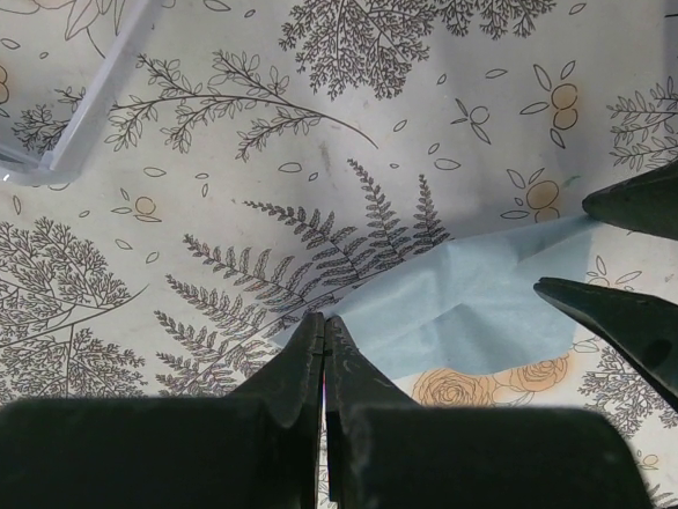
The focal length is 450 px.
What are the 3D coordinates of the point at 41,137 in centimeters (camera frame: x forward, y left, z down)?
(16.3, 11.0, -4.3)

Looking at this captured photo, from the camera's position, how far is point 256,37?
0.511ft

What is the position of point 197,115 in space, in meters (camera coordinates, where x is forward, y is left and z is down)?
(0.163, 0.052, -0.051)

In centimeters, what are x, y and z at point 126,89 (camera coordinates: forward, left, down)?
(15.9, 7.6, -5.9)

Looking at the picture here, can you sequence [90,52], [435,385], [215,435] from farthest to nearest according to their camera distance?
[435,385] → [90,52] → [215,435]

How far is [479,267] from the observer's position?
0.598ft

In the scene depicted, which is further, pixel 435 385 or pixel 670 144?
pixel 435 385

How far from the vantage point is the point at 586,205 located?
0.172 metres

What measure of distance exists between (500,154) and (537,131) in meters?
0.016

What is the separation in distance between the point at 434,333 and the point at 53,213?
0.163 meters

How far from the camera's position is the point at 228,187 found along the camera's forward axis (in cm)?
17.3

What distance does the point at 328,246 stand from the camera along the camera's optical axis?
0.602ft

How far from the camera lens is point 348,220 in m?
0.180

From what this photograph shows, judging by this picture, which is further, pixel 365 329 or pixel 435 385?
pixel 435 385

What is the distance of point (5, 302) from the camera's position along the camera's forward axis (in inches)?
7.28

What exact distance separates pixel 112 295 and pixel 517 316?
0.172 metres

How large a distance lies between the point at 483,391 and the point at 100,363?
17.6 cm

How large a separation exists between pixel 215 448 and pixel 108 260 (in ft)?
0.567

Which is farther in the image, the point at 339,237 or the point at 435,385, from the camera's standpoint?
the point at 435,385

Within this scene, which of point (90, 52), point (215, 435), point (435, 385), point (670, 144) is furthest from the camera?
point (435, 385)

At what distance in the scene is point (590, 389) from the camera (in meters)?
0.215

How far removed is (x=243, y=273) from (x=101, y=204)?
6.1cm

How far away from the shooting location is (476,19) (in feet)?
0.516
